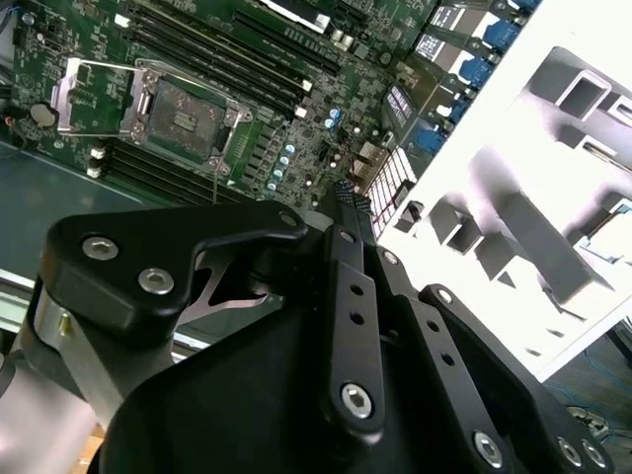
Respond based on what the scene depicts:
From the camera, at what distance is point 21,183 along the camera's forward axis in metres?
0.323

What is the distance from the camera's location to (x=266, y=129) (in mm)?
336

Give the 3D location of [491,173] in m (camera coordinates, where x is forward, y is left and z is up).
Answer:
(0.372, -0.169, 0.059)

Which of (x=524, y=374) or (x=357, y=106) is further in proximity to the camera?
(x=357, y=106)

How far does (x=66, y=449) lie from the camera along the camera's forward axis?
15.20 inches

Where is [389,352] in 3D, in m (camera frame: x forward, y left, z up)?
(0.090, -0.017, -0.027)

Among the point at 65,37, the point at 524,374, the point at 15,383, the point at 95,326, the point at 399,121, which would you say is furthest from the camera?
the point at 15,383

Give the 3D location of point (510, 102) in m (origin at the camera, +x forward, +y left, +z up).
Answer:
(0.179, -0.090, 0.061)

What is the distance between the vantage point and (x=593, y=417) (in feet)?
6.083

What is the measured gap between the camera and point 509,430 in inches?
3.40

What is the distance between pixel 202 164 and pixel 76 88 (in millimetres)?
120

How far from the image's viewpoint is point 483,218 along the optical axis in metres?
0.399

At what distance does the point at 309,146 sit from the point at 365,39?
0.319 feet

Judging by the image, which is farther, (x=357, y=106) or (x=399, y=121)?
(x=357, y=106)

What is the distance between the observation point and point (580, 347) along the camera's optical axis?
49.7cm

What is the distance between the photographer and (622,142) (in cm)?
35.0

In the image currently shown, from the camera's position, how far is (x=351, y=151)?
344mm

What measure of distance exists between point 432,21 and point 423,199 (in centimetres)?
16.7

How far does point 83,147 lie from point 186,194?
0.100m

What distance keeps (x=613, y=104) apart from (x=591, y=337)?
312 mm

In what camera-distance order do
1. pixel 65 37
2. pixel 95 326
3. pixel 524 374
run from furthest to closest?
pixel 65 37 > pixel 524 374 > pixel 95 326

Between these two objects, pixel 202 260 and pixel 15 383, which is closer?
pixel 202 260

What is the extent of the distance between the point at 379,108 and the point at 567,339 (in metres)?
0.391
